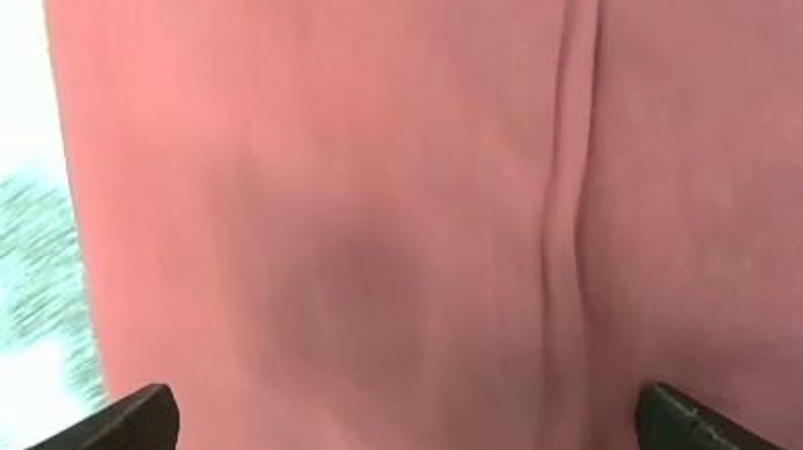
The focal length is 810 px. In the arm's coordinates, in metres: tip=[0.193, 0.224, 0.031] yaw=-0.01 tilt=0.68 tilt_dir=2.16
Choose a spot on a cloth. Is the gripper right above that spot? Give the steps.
Cloth: at (488, 114)
Going straight down, the gripper lands at: (449, 360)
Offset right in the image ≈ 0.006 m
Offset up in the image ≈ 0.050 m
Image right, in the arm's axes = (cos(yaw), sin(yaw)) = (cos(-0.01), sin(-0.01)) = (1.000, -0.010)
Image up, in the arm's axes = (-sin(yaw), cos(yaw)) = (0.010, 1.000)
Move = offset right * image right + offset up * image up = 0.006 * (1.000, -0.010) + 0.050 * (0.010, 1.000) = (0.007, 0.050) m
Target = tip + move = (0.193, 0.224) + (0.007, 0.050) = (0.200, 0.274) m
Distance to move = sqrt(0.007^2 + 0.050^2) = 0.050 m
Lined up (within 0.02 m)? 0.050 >= 0.02, so no
